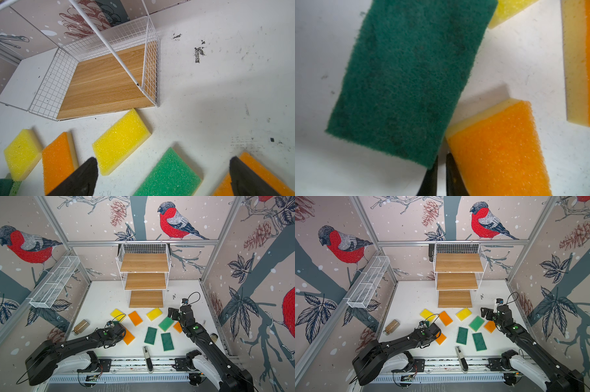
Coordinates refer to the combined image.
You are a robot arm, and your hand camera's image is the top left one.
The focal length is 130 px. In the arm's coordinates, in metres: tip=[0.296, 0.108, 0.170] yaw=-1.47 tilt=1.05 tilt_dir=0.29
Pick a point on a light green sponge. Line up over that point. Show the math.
Light green sponge: at (165, 178)
Spot straight below the gripper: (190, 169)
Gap right in the image ~ -0.040 m
Gap up in the image ~ -0.010 m
Image right, in the arm's axes = (cos(yaw), sin(yaw)) = (cos(-1.47), sin(-1.47)) = (0.101, -0.995)
Image up, in the arm's axes = (-sin(yaw), cos(yaw)) = (0.995, 0.101)
Move = gap right * image right + gap up * image up = -0.040 * (0.101, -0.995) + (-0.010) * (0.995, 0.101) = (-0.014, 0.039) m
Target = tip + move = (0.296, 0.108) + (-0.014, 0.039) = (0.282, 0.147) m
Distance to move = sqrt((-0.014)**2 + 0.039**2) = 0.041 m
Already lined up (within 0.02 m)? 0.041 >= 0.02, so no
